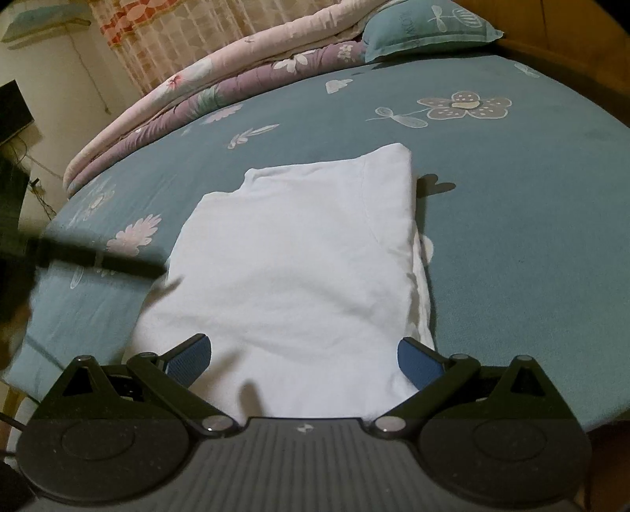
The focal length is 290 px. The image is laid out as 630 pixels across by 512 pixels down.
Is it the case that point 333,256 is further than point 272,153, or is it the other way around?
point 272,153

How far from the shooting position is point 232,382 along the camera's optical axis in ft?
0.490

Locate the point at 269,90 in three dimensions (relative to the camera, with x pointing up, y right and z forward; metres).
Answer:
(0.610, -0.119, 0.856)

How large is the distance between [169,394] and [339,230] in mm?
162

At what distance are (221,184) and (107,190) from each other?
0.608m

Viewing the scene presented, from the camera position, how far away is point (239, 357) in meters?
0.159

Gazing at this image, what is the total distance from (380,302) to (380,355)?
3.3 centimetres

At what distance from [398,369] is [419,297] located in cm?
4.8

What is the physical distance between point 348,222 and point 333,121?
30.8 cm

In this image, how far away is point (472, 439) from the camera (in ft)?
0.149

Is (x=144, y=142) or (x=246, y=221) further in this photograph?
(x=144, y=142)

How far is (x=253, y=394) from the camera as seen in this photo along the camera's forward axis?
0.461 feet

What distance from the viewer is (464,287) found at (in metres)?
0.168

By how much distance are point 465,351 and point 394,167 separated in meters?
0.147

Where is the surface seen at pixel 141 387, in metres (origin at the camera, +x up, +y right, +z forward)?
(-0.036, -0.049, 0.072)

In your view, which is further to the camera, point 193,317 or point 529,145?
point 529,145

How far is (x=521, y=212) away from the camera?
0.183 meters

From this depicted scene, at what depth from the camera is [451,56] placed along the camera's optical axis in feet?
1.907

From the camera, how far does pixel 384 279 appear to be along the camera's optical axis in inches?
6.42

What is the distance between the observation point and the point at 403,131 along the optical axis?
0.336 m

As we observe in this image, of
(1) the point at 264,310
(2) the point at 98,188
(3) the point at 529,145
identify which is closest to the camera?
(1) the point at 264,310

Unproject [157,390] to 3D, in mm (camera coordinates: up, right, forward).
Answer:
(-33, -40, 67)

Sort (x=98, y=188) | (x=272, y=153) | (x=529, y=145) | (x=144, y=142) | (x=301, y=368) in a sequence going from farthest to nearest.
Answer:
(x=144, y=142), (x=98, y=188), (x=272, y=153), (x=529, y=145), (x=301, y=368)
